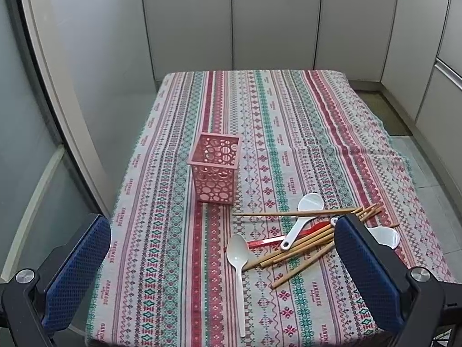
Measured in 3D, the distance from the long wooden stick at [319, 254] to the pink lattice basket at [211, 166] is 9 inches.
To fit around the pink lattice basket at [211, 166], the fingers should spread 3 inches.
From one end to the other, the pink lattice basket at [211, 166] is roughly 5 inches.
